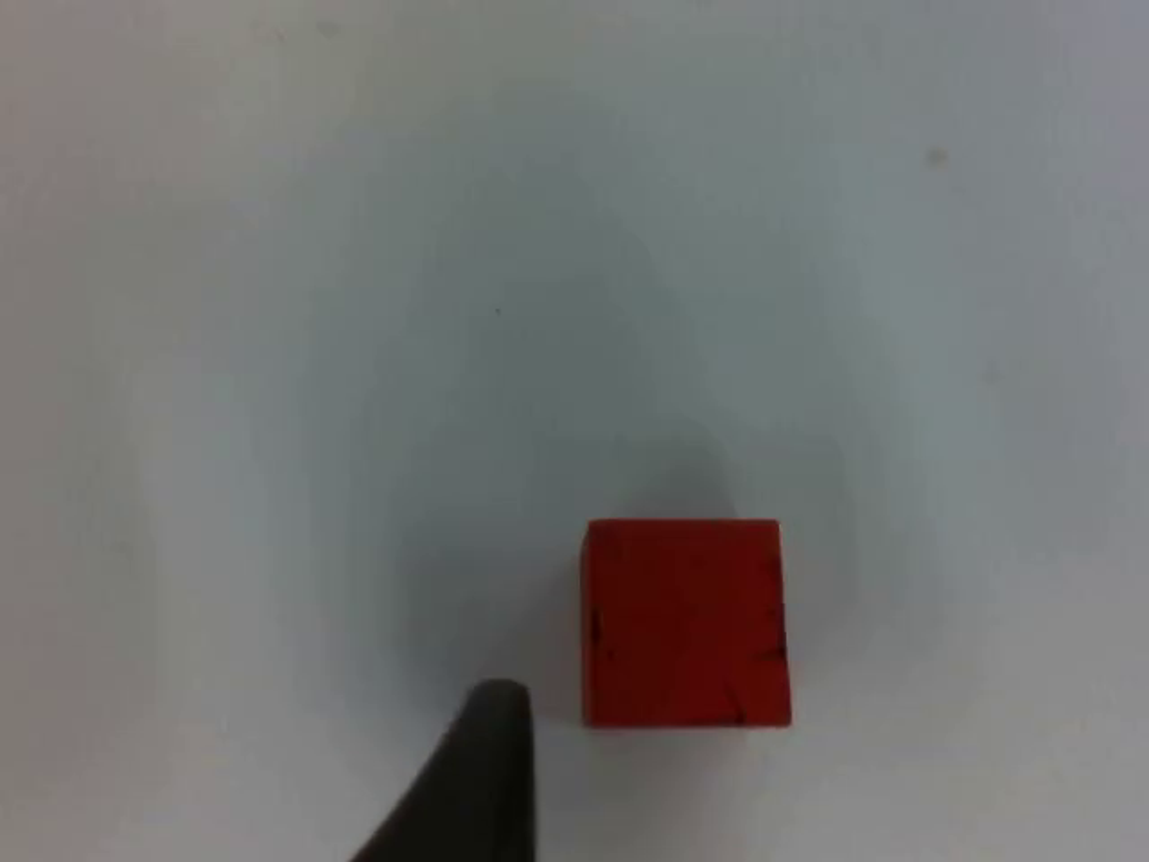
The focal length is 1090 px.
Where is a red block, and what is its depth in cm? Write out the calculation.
Location: (683, 622)
Endpoints: (685, 519), (685, 728)
Apparent size = 728 - 519 = 209 px
Actual size ≈ 5.0 cm
Distance from the camera = focal length * actual size / apparent size = 1090 * 5.0 / 209 = 26.1 cm
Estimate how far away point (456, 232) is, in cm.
34.7
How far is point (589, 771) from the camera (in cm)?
30.0
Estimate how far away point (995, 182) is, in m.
0.356
